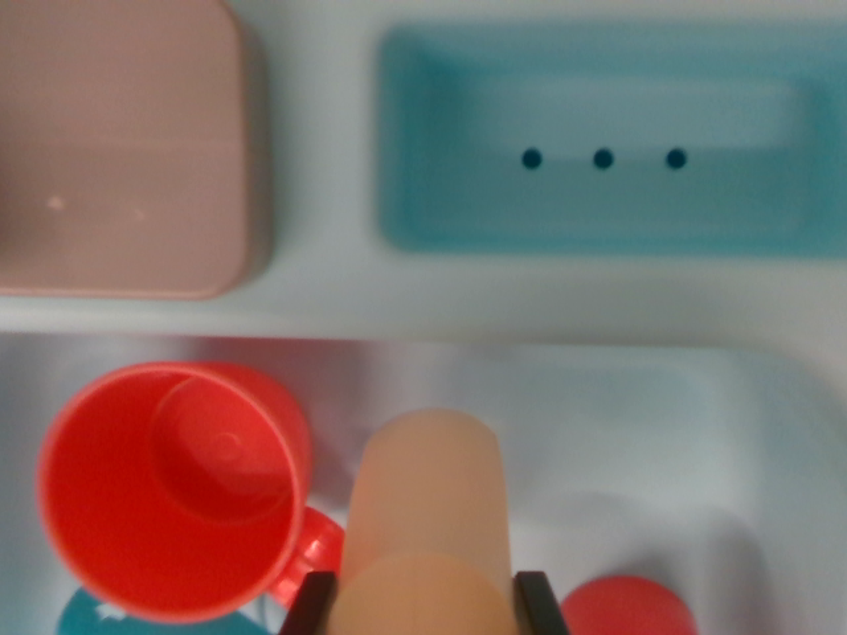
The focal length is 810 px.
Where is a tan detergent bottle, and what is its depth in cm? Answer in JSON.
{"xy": [425, 565], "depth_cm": 12.1}
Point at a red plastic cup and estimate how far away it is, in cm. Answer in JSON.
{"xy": [175, 468], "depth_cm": 21.3}
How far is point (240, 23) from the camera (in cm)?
13.1
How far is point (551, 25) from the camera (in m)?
0.14
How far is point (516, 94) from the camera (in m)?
0.18
